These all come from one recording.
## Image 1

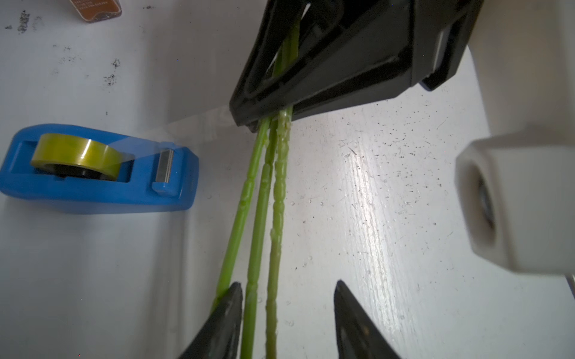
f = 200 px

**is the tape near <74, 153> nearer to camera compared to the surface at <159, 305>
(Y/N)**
Y.

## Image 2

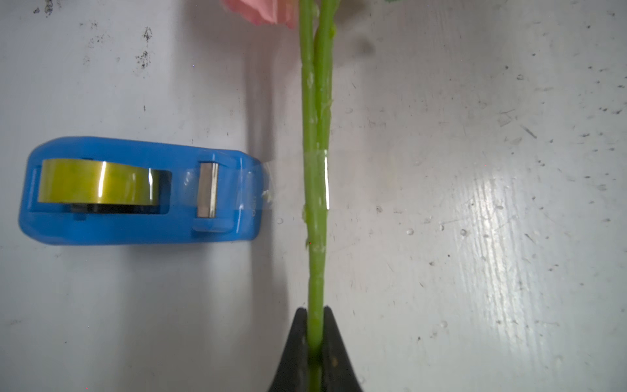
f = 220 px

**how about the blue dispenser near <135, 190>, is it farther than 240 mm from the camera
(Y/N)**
N.

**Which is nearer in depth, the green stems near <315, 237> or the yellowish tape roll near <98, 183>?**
That's the green stems.

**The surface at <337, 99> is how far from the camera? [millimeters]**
148 mm or so.

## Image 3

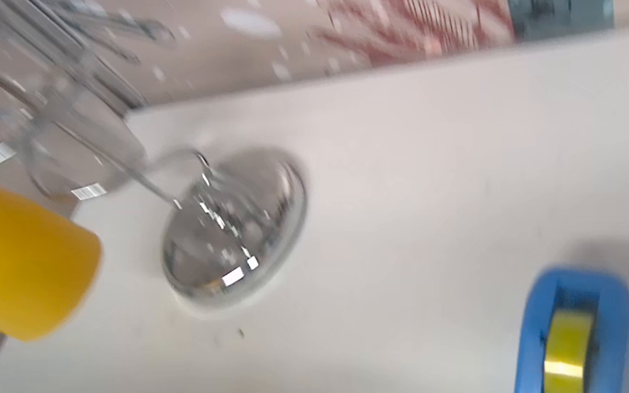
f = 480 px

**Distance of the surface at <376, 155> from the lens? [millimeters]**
Close to 430 mm.

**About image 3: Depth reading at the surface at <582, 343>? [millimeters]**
The surface at <582, 343> sits about 196 mm away.

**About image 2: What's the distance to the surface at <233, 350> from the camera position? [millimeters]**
Close to 139 mm.

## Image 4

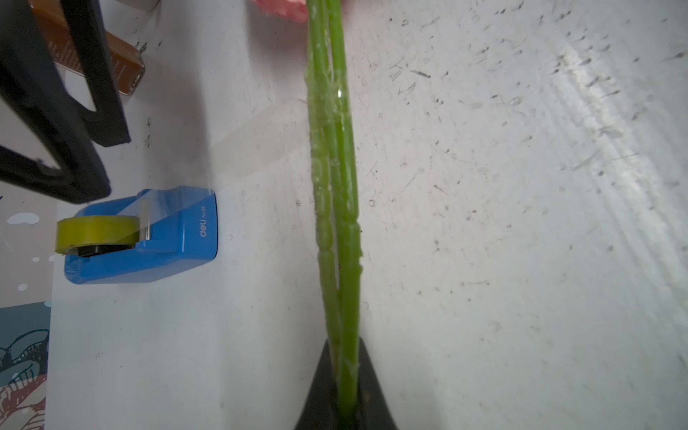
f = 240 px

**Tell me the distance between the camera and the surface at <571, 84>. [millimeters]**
It's roughly 97 mm from the lens.

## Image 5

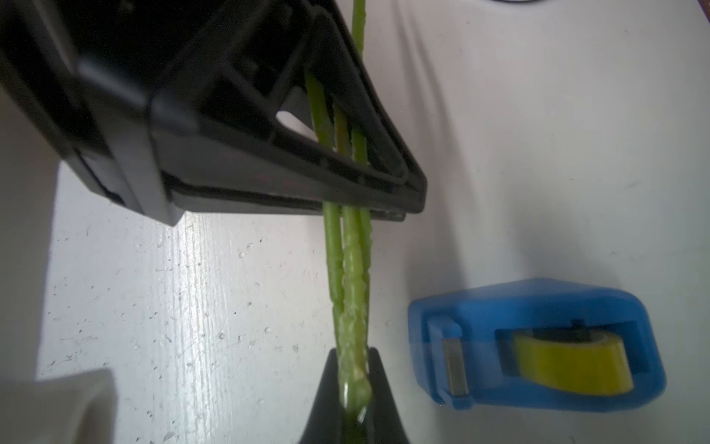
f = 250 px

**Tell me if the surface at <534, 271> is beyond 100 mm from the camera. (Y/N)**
Y.

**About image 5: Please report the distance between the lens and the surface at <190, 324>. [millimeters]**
That's 163 mm.

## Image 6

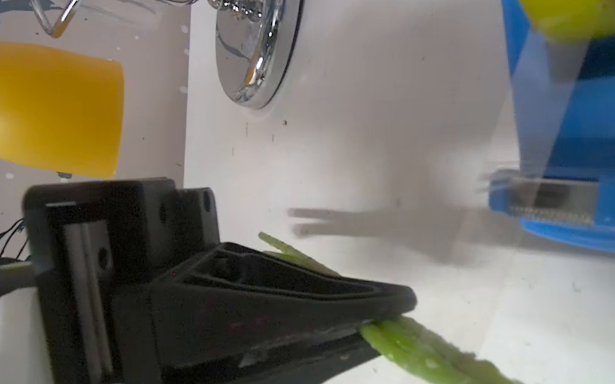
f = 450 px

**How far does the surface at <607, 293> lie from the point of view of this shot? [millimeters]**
Maybe 118 mm.

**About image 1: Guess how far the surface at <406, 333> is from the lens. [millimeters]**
Depth: 179 mm.

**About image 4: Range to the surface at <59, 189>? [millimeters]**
Looks like 96 mm.

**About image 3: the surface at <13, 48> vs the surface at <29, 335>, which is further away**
The surface at <13, 48> is deeper.

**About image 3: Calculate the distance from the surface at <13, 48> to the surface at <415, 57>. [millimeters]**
~480 mm

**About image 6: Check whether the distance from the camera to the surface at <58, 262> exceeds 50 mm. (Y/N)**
Y.

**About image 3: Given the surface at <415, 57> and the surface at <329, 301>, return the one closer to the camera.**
Looks like the surface at <329, 301>.

